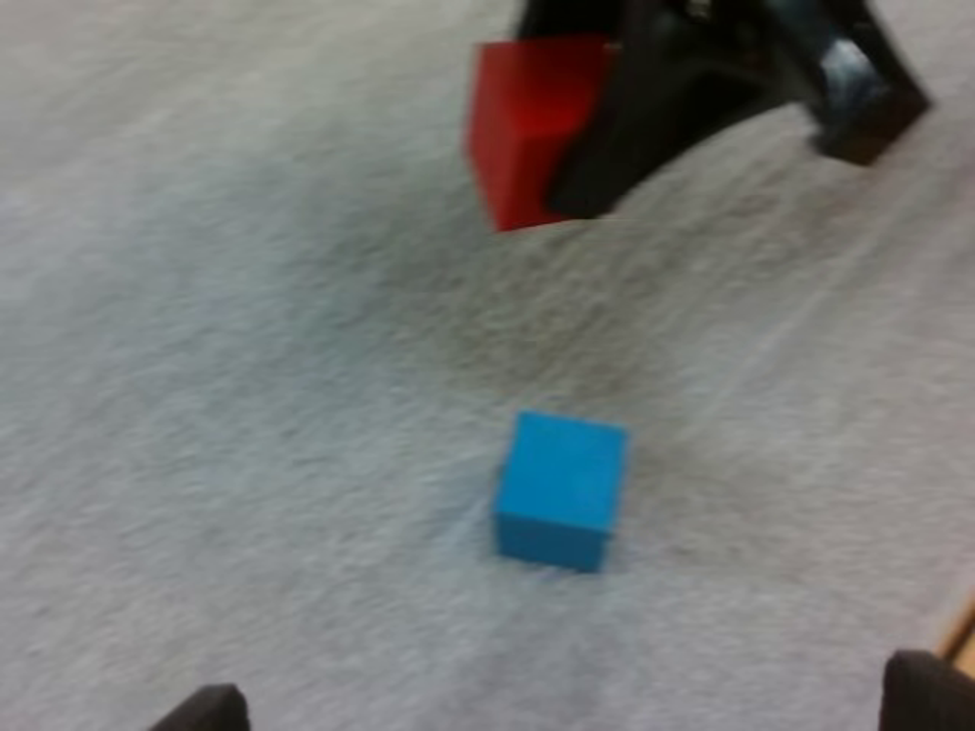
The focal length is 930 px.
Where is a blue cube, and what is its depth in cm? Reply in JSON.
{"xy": [556, 506], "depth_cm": 28.5}
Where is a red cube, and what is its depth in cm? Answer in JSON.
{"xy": [537, 87], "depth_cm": 26.0}
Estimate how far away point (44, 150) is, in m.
0.440
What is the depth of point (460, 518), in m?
0.335
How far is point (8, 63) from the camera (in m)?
0.487
